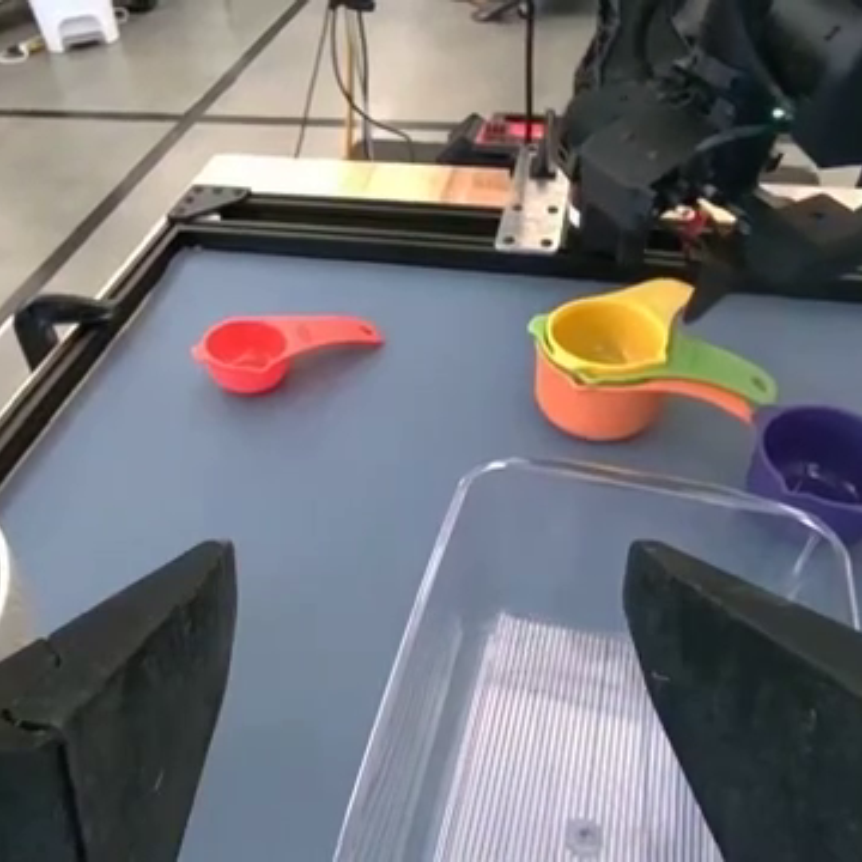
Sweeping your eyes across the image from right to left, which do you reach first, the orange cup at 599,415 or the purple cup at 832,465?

The purple cup.

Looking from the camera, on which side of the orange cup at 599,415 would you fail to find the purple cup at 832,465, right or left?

Left.

